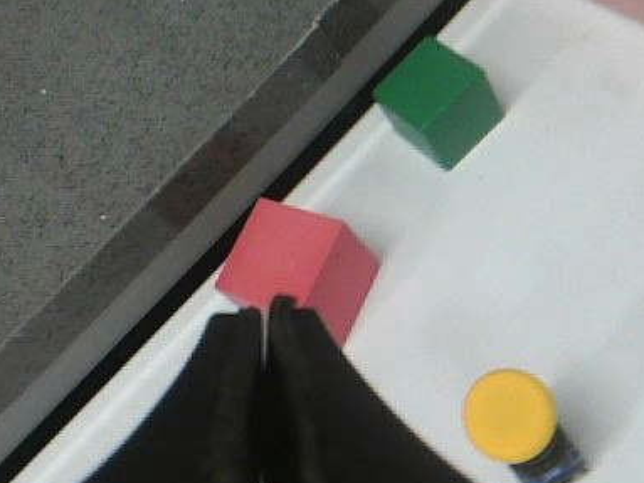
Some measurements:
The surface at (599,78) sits 49.4 cm from the camera.
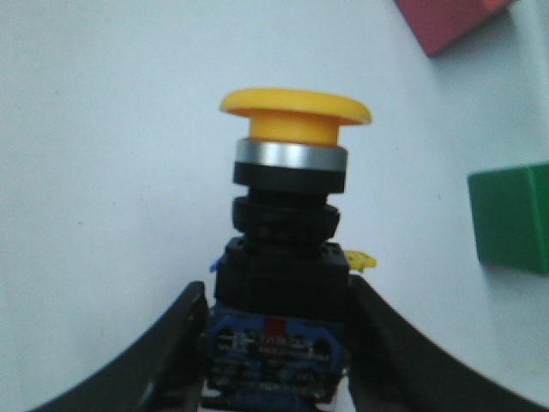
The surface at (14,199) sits 21.8 cm from the camera.
